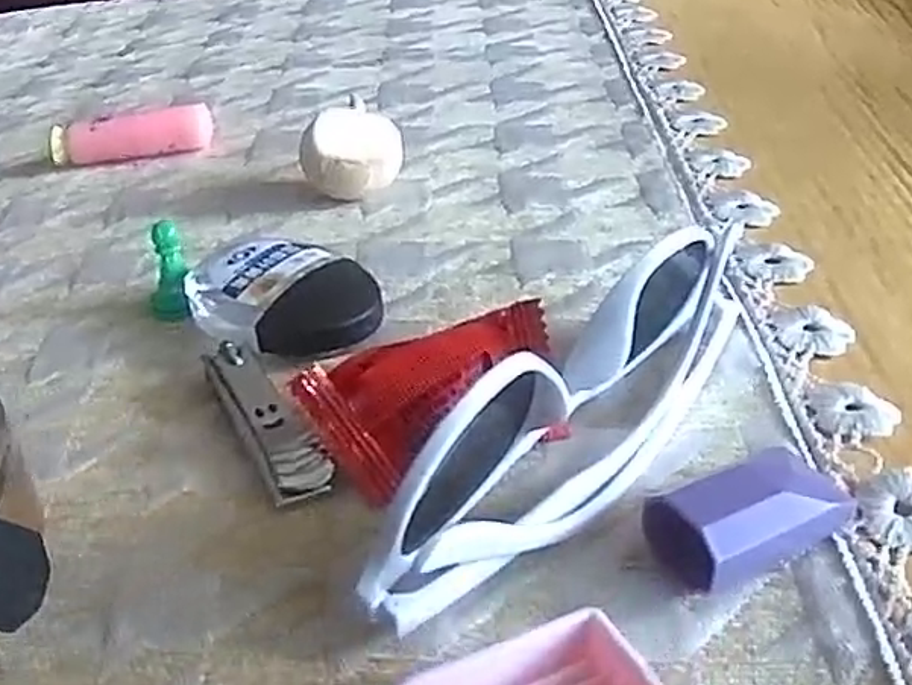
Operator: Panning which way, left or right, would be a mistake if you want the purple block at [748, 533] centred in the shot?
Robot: left
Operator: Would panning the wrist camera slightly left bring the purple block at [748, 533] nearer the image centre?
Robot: no
